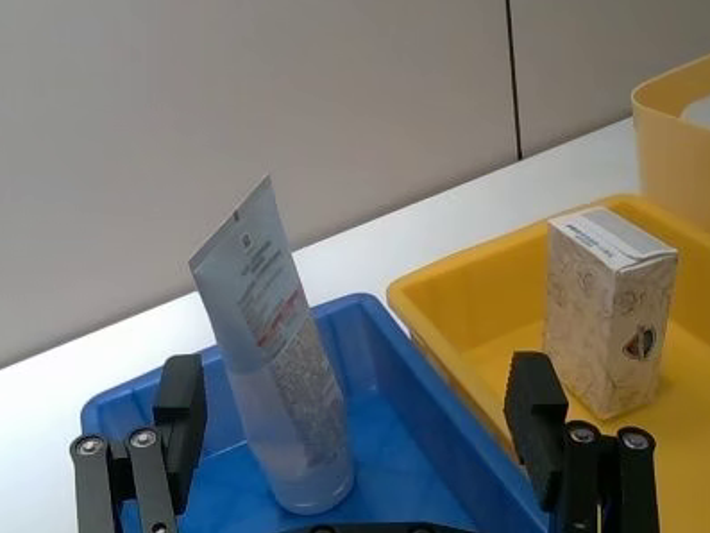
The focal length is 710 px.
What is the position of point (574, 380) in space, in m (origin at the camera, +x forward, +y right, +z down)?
(0.404, 0.125, 0.065)

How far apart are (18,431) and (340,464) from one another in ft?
0.832

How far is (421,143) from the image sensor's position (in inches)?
24.90

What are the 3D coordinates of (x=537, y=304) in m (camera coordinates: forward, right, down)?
(0.462, 0.118, 0.025)

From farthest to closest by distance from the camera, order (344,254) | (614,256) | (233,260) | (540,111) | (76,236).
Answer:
(540,111)
(344,254)
(76,236)
(614,256)
(233,260)

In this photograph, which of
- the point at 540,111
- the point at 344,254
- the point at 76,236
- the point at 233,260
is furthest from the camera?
the point at 540,111

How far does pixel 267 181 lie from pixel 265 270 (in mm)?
38

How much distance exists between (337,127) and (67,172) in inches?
8.43

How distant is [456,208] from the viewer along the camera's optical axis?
625 millimetres

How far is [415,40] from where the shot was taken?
1.898 ft

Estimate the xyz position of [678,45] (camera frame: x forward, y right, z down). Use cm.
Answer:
(73.1, 32.9, -22.4)

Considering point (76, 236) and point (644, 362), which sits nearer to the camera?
point (644, 362)

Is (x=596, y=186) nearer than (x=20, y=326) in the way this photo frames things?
No

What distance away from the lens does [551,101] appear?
0.683 metres

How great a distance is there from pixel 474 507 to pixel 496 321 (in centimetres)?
14.8

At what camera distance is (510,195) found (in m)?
0.633

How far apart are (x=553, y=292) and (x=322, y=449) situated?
16.1 centimetres

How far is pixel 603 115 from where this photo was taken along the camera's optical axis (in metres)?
0.727

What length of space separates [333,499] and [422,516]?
0.047 m

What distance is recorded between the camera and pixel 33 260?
501 mm

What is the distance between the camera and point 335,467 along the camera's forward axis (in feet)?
1.163

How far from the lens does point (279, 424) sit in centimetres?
31.6

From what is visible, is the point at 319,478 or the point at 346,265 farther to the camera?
the point at 346,265
